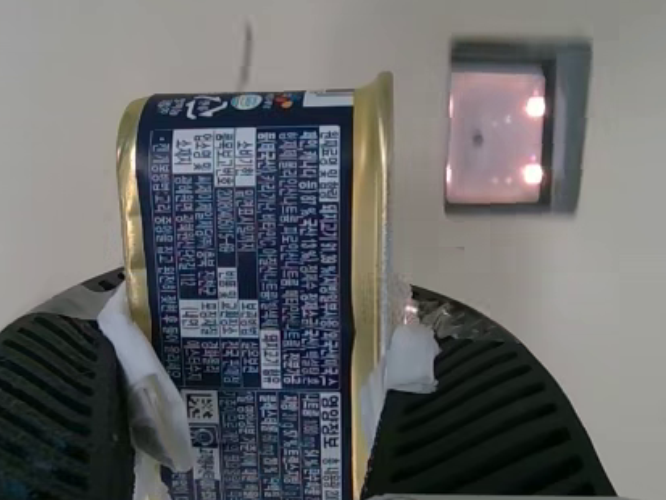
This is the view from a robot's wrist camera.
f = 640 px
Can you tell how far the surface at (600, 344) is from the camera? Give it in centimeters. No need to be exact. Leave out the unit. 26
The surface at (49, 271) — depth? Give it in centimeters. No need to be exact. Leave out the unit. 22
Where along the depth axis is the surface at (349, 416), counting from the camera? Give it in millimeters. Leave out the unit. 107
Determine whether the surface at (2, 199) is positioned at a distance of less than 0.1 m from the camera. no
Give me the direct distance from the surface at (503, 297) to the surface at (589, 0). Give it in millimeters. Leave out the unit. 110
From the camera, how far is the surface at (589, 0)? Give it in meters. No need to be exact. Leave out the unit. 0.23
